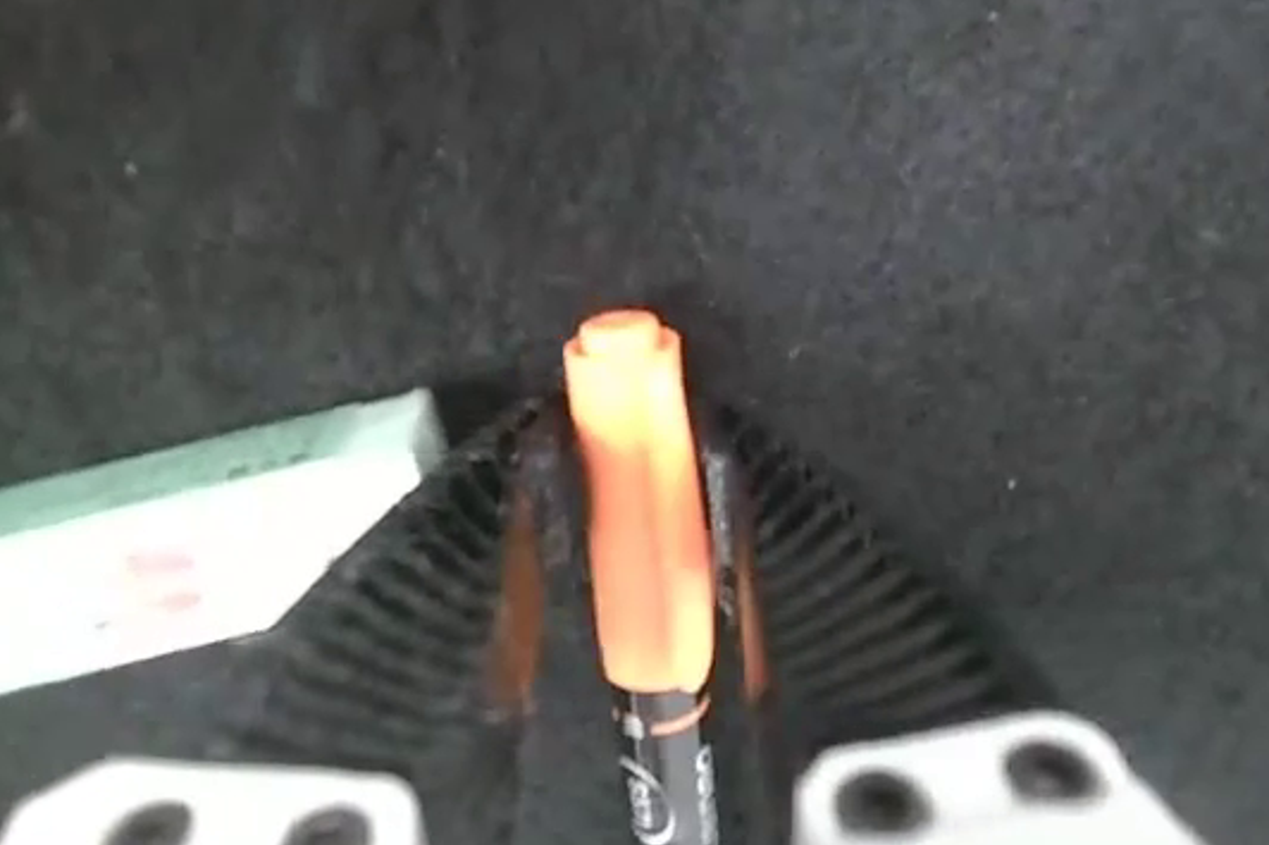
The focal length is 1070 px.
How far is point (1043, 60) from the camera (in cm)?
13.0
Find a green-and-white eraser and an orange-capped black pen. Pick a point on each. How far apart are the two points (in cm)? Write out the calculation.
Green-and-white eraser: at (170, 552), depth ≈ 12.9 cm
Orange-capped black pen: at (640, 492), depth ≈ 12.7 cm
Difference in the image plane ≈ 5.7 cm
Depth difference = 12.9 - 12.7 = 0.2 cm
Distance = sqrt(difference in the image plane^2 + depth difference^2) = sqrt(5.7^2 + 0.2^2) = 5.7 cm
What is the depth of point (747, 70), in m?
0.128
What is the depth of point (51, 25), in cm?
12.3
